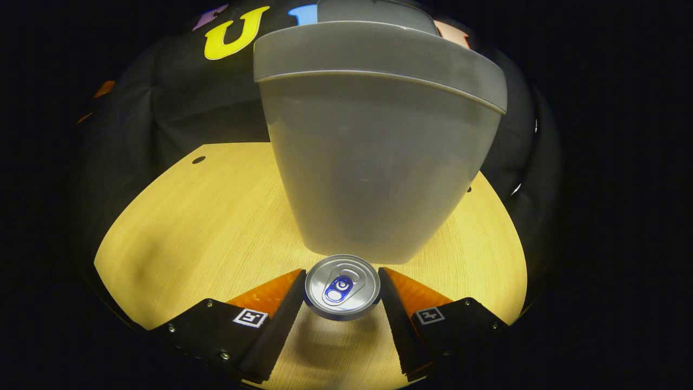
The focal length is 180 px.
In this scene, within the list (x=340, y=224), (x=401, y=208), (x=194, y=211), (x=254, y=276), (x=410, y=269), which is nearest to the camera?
(x=401, y=208)

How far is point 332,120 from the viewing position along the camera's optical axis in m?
0.093

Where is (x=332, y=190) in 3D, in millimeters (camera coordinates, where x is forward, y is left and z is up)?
(138, 8, 7)

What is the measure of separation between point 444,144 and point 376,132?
0.152 ft

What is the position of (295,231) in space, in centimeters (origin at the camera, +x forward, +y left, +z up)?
(27.4, 7.8, -6.1)

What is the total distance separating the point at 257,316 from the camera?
2.46 inches

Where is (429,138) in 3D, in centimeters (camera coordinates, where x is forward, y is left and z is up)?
(9.2, -5.4, 4.3)

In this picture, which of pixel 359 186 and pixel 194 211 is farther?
pixel 194 211

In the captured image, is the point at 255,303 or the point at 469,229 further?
the point at 469,229

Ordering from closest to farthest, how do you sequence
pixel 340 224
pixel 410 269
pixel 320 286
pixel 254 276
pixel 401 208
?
pixel 320 286 → pixel 401 208 → pixel 340 224 → pixel 254 276 → pixel 410 269

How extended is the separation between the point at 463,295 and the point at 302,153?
31.5 centimetres

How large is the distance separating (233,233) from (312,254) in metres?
0.149

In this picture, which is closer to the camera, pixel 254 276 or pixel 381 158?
pixel 381 158

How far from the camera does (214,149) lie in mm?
472

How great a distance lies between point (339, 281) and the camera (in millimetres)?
118

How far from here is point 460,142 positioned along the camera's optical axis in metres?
0.089

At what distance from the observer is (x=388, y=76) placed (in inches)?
2.64

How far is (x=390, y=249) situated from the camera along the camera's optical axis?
20.1cm

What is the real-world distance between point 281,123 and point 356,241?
15.7 cm

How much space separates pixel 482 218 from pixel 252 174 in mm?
572

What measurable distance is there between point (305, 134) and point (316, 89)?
35mm

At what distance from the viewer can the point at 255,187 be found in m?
0.345

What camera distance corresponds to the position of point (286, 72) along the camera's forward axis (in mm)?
71
